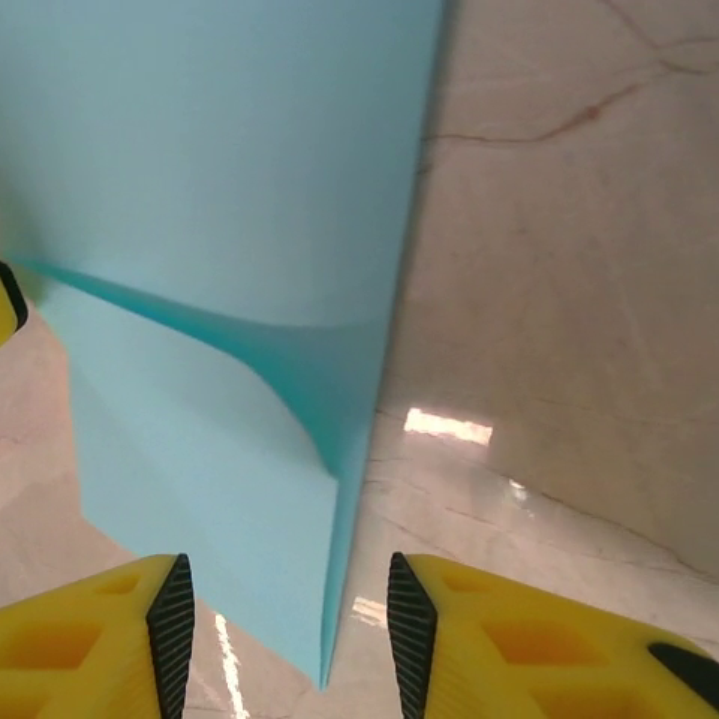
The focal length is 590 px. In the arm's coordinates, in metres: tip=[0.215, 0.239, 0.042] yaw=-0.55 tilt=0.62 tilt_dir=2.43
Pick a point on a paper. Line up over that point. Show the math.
Paper: at (213, 195)
Going straight down, the gripper lands at: (386, 484)
Offset right in the image ≈ -0.042 m
Offset up in the image ≈ 0.055 m
Image right, in the arm's axes = (cos(yaw), sin(yaw)) = (cos(-0.55), sin(-0.55)) = (0.853, -0.523)
Image up, in the arm's axes = (-sin(yaw), cos(yaw)) = (0.523, 0.853)
Move = offset right * image right + offset up * image up = -0.042 * (0.853, -0.523) + 0.055 * (0.523, 0.853) = (-0.007, 0.069) m
New position = tip + move = (0.215, 0.239) + (-0.007, 0.069) = (0.208, 0.308) m
Length of the move = sqrt((-0.007)^2 + 0.069^2) = 0.069 m
Lined up before the move (within 0.02 m)? 0.069 >= 0.02, so no
